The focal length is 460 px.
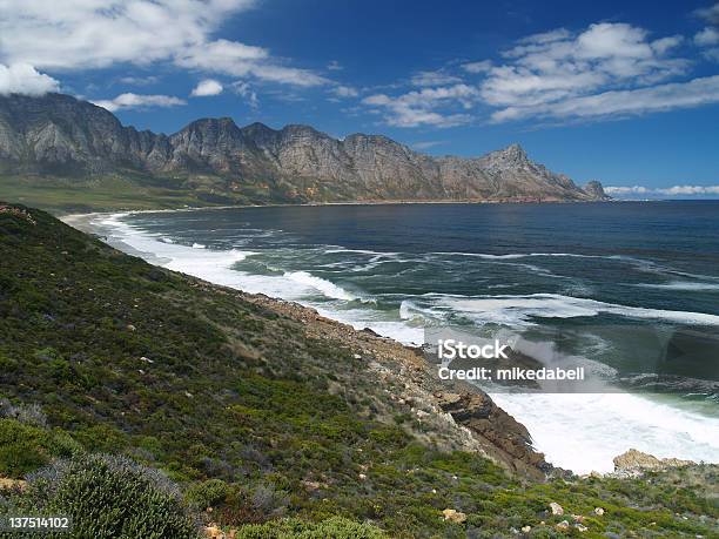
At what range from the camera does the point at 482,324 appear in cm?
3991

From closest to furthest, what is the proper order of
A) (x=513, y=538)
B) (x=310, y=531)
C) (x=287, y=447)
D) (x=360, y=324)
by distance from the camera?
(x=310, y=531)
(x=513, y=538)
(x=287, y=447)
(x=360, y=324)

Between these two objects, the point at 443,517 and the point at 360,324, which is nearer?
the point at 443,517

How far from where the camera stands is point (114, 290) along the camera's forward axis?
26422 mm

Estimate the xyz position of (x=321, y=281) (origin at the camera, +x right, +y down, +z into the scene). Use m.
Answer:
(-4.96, 1.53, 59.97)

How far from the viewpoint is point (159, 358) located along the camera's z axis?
19312 mm

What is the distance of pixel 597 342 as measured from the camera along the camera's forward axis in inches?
1441

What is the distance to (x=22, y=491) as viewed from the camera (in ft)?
26.2

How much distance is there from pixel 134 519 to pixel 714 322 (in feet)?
159

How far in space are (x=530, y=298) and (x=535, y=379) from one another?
20510 millimetres

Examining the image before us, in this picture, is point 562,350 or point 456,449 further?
point 562,350

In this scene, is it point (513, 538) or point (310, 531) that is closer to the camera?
point (310, 531)

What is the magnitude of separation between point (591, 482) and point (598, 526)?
18.4 ft

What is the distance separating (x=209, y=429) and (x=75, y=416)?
396 cm

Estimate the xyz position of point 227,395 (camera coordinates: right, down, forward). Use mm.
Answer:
(-5325, 5064, 18594)

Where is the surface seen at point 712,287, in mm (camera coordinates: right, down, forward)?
(41353, 2064, 54062)

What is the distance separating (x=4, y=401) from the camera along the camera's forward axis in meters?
10.9

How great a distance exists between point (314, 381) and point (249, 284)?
116ft

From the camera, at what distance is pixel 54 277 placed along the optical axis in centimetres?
2456

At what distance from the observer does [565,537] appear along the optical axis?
12.7 metres

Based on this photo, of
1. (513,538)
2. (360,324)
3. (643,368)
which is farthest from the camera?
(360,324)

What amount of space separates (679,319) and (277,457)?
4179 centimetres

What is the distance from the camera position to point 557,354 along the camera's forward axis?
34.3m
